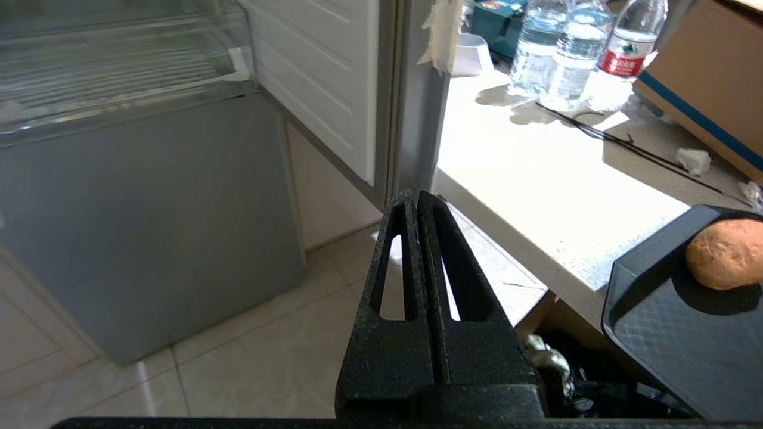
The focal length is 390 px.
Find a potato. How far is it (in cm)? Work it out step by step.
Pixel: (723, 252)
Endpoints: (723, 219), (723, 290)
Apparent size = 290 - 219 = 71 px
Actual size: about 7.4 cm
Depth = focal length * actual size / apparent size = 390 * 7.4 / 71 = 40.6 cm
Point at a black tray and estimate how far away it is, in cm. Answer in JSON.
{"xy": [667, 351], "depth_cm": 35.6}
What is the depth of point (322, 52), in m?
0.48
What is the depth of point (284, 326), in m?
1.23
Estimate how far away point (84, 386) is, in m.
1.08
